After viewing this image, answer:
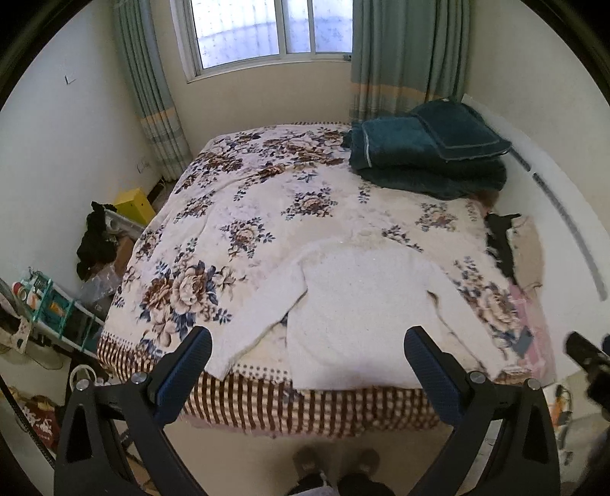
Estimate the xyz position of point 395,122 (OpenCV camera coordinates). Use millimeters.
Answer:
(459, -708, 994)

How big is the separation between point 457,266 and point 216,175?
1261 mm

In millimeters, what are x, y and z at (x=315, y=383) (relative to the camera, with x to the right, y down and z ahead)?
(26, 329, 566)

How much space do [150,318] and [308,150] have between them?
45.21 inches

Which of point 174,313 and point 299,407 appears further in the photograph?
point 174,313

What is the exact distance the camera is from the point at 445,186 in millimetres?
916

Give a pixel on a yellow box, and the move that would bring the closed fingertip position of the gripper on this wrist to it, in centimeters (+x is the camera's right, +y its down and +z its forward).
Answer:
(132,202), offset (-135.0, -48.5, 129.5)

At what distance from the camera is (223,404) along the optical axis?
0.547 meters

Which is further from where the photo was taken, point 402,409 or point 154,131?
point 154,131

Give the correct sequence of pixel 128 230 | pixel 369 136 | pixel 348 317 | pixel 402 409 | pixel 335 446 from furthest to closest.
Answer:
pixel 128 230
pixel 369 136
pixel 335 446
pixel 348 317
pixel 402 409

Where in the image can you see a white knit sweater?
[358,305]

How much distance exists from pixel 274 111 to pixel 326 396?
1886 millimetres

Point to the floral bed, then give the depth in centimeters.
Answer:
(244, 213), 98.9 centimeters

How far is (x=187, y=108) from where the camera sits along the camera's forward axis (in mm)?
1553

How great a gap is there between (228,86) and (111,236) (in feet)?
4.736

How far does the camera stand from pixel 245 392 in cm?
56.3

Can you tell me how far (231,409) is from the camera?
540 millimetres

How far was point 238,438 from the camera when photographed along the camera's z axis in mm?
849

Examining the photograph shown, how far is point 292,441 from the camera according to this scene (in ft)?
2.767

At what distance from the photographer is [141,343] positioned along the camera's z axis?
25.39 inches
